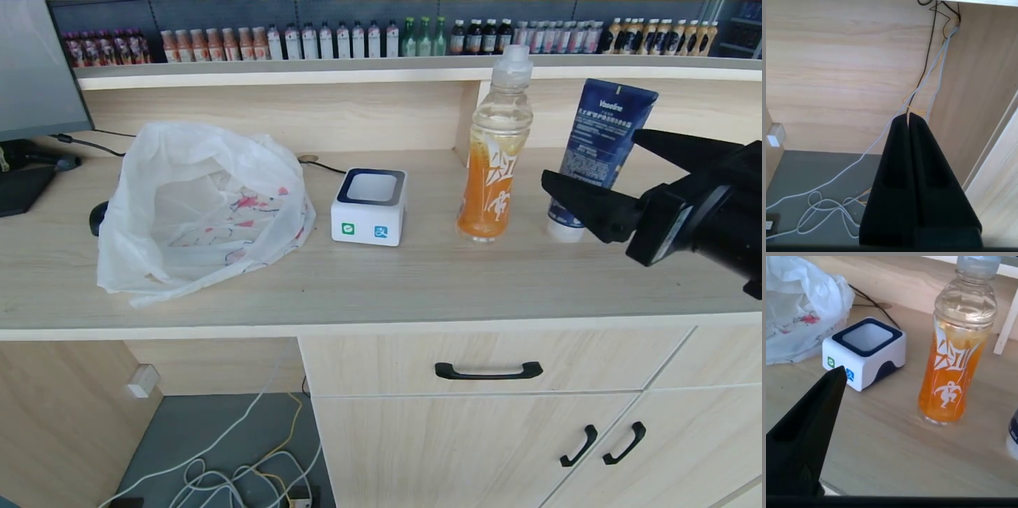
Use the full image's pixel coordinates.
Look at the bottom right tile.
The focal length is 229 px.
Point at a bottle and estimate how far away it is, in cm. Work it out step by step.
Pixel: (961, 347)
Edge pixels: (932, 333), (986, 342)
Size in the image = sqrt((986 - 932)**2 + (342 - 333)**2) = 55 px
Physical size ~ 5.9 cm
Distance from the camera = focal length * physical size / size in the image = 229 * 5.9 / 55 = 24.6 cm
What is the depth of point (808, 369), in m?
0.386
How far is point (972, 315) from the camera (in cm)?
22.0
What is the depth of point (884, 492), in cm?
24.6
